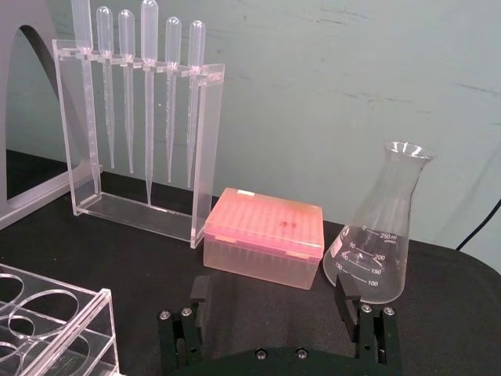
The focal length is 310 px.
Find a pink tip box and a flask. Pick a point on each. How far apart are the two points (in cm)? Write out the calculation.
Pink tip box: at (264, 245), depth ≈ 29.9 cm
Flask: at (378, 244), depth ≈ 29.3 cm
Offset in the image plane ≈ 10.8 cm
Depth offset = 29.9 − 29.3 = 0.6 cm
Total distance = √(offset in the image plane² + depth offset²) = √(10.8² + 0.6²) = 10.8 cm
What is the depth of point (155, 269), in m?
0.30
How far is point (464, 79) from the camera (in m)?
0.60
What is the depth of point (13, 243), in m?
0.30
